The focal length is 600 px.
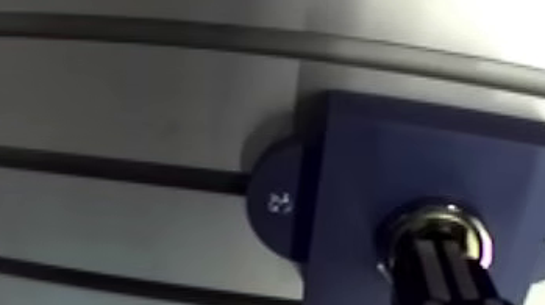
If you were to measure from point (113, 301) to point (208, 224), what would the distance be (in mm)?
57

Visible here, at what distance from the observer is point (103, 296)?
0.230 metres

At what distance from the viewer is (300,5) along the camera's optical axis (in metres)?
0.178

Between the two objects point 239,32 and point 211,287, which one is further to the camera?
point 211,287

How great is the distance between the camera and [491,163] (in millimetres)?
166

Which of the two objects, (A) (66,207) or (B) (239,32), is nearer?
(B) (239,32)

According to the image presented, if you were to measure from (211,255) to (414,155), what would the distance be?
0.088 meters

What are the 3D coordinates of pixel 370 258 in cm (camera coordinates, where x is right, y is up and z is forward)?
(3.0, -3.3, 18.1)

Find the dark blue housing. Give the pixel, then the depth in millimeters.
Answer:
[406,157], 168 millimeters

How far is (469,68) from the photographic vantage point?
0.184 meters

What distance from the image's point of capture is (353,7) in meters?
0.177

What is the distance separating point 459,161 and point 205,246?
0.097 meters

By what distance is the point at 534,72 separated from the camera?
0.183 m

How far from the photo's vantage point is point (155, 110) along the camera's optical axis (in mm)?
196

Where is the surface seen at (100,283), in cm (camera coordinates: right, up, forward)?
(-7.0, -5.2, 23.1)

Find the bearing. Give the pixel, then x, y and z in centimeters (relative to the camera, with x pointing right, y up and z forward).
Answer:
(456, 222), at (5.4, -2.0, 16.9)

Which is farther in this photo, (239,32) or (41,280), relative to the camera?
(41,280)

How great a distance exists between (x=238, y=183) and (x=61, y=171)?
0.066m

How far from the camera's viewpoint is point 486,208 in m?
0.171
